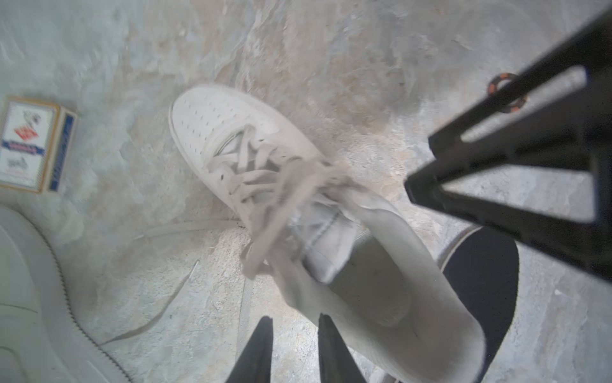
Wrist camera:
Q1. what's the forward distance to the white sneaker at pixel (264, 146) from the fingertips along the tool axis
A: 4 cm
B: 11 cm
C: 6 cm
D: 19 cm
A1. B

Q2. what's the forward distance to the white shoe at pixel (47, 351) from the fingertips along the tool axis
A: 10 cm
B: 6 cm
C: 17 cm
A2. B

Q3. Is the gripper currently to the right of the white sneaker at pixel (264, 146), so that it must move left?
A: No
B: Yes
A3. B

Q4. Please give the horizontal and the vertical move that line up the jaws with the white shoe at pixel (47, 351).
A: left by 25 cm; up by 13 cm
B: right by 25 cm; up by 13 cm
C: left by 25 cm; down by 13 cm
D: right by 25 cm; down by 13 cm
A4. C

Q5. As seen by the hand camera, should the hand move up or down to line up on the white sneaker at pixel (264, 146)?
A: up
B: down
A5. A

